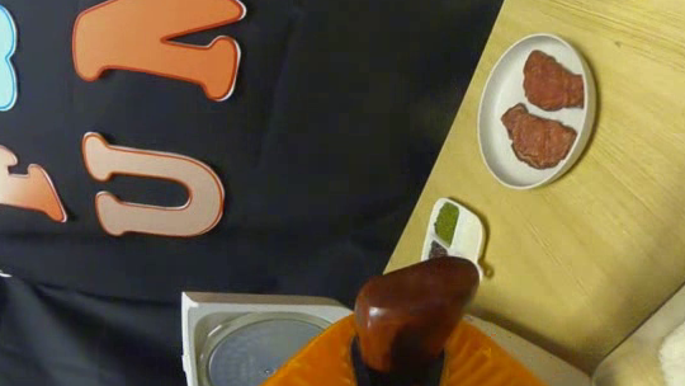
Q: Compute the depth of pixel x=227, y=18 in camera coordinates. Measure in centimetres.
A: 56.5 centimetres
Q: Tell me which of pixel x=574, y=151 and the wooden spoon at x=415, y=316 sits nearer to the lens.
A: the wooden spoon at x=415, y=316
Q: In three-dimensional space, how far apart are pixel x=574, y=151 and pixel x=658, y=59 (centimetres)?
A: 14.8 centimetres
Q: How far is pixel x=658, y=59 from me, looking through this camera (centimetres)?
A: 28.0 centimetres
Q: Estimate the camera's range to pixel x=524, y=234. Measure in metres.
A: 0.493 metres
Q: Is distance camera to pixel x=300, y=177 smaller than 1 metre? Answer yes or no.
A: yes
